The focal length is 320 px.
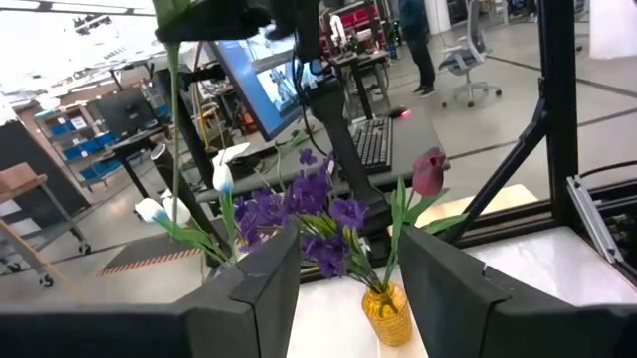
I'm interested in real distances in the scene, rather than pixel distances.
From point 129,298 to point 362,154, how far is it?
98.02 inches

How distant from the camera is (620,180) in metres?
0.636

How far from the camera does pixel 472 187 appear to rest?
2362 mm

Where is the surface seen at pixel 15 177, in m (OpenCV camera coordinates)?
(-3.092, -0.045, 3.223)

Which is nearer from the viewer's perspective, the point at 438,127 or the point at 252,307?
the point at 252,307

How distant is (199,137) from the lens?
1037 mm

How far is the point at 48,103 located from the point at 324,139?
17.662 feet

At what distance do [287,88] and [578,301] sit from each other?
0.929 m

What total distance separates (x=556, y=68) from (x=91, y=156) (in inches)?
258.50

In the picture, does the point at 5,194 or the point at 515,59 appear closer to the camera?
the point at 5,194

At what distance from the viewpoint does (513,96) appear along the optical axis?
354.4 cm

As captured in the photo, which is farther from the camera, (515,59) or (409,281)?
(515,59)

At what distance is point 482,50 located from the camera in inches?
142.49

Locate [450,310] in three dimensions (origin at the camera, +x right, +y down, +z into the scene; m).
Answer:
(0.029, 0.029, 0.071)

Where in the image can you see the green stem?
[175, 118]

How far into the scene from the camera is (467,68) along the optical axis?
3588 mm

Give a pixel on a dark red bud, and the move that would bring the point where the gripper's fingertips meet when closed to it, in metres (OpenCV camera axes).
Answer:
(429, 171), offset (0.109, -0.031, 0.245)

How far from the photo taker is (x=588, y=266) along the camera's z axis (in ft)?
1.702

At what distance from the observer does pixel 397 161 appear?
37.72 inches
